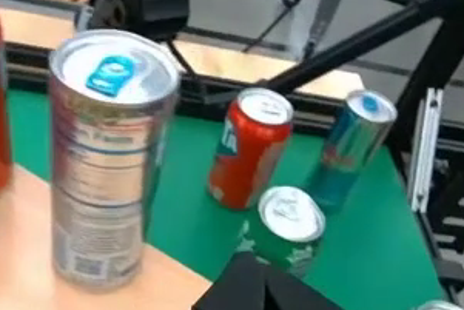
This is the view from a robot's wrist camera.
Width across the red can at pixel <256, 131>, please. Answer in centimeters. 5.9 cm.
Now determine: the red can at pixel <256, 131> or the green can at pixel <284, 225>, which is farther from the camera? The red can.
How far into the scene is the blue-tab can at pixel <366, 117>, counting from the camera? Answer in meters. 0.485 m.
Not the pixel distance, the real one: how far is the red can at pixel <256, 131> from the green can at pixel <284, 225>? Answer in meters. 0.123 m.
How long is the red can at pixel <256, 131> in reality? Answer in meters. 0.128 m.
